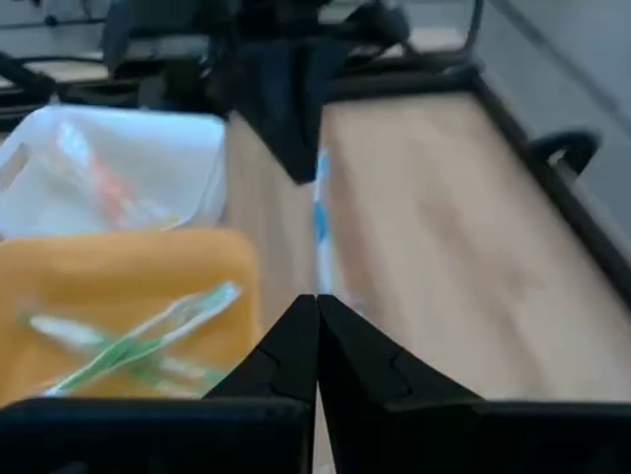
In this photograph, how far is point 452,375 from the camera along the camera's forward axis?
33.1cm

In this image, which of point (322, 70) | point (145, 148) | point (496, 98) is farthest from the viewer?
point (496, 98)

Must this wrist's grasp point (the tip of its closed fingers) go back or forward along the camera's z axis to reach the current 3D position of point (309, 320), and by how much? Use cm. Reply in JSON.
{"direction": "back", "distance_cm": 2.2}

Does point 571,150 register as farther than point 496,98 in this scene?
No

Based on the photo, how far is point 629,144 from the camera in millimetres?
1913

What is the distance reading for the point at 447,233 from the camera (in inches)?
16.50

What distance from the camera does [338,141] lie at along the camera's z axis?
50.0cm

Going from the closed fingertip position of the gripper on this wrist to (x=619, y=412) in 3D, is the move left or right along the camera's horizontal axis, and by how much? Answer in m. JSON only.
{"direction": "right", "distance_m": 0.024}

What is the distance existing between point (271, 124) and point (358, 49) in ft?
0.238

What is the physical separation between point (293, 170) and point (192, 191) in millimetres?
191

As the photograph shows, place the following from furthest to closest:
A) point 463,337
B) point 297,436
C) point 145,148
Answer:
point 145,148, point 463,337, point 297,436

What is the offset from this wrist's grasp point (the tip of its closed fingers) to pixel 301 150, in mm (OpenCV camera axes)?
(-9, -69, 136)

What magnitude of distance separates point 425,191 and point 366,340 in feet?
1.296

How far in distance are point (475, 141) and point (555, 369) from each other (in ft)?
0.885

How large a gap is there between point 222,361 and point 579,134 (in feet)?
1.403

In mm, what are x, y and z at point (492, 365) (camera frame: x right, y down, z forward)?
(135, 98, 338)

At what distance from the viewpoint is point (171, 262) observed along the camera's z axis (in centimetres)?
31.8

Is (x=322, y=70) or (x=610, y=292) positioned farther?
(x=610, y=292)

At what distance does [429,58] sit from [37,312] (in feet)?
1.800

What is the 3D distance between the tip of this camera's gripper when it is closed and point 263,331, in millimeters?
246

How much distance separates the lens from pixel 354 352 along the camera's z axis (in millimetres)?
74

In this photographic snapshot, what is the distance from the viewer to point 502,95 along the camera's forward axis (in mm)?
538

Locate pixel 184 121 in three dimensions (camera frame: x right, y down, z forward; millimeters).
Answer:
(-124, -109, 394)

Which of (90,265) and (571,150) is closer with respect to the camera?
(90,265)

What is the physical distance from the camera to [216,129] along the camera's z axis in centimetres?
39.8

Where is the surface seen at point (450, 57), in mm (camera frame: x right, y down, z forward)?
(179, -240, 588)

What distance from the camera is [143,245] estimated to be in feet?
1.012
